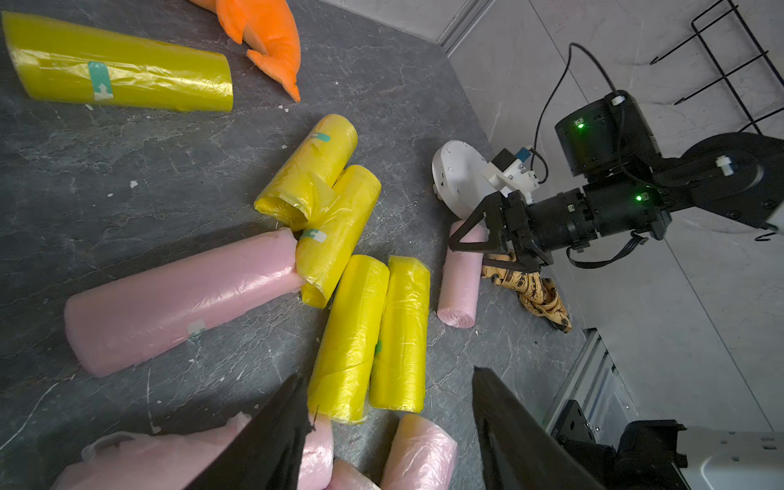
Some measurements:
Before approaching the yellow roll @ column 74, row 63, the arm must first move 22.3 centimetres to the left and 10.1 centimetres up.
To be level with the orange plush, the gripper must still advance 30.6 centimetres.
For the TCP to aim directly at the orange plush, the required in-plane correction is 14.7 centimetres to the left and 14.8 centimetres up.
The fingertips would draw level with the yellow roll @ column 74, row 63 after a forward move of 16.0 centimetres.
